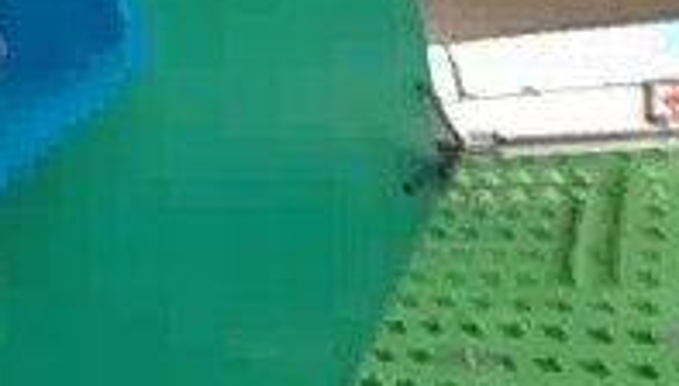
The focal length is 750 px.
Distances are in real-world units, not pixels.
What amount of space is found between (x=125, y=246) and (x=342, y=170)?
0.36 metres

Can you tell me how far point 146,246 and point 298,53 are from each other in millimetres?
306

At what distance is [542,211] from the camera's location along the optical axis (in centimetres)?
106.1

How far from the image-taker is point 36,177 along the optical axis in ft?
1.60

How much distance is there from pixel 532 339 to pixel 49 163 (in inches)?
22.58

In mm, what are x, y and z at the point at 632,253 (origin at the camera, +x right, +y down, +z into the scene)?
(370, 76, 927)

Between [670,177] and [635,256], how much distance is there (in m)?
0.19

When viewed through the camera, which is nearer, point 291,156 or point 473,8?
point 291,156

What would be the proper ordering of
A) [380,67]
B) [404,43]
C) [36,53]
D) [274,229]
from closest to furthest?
[36,53], [274,229], [380,67], [404,43]

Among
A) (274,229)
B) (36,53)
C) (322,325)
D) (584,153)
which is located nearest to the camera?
(36,53)

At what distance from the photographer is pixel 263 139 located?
72.9cm

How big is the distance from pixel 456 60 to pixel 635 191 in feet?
6.13

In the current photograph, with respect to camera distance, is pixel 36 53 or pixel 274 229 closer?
pixel 36 53

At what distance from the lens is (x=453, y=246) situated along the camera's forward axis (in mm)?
1050

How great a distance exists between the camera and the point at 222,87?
669 mm

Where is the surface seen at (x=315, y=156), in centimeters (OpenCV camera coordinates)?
(-2.6, -4.0, 81.7)

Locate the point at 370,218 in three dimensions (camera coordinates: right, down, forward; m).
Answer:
(0.040, 0.032, 0.939)

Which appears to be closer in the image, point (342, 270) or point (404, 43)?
point (342, 270)

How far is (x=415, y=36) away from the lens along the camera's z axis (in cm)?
110.9

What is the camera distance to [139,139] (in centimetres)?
57.4

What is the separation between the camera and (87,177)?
0.53 m

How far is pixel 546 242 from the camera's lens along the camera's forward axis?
99.7cm

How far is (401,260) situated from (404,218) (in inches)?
2.31
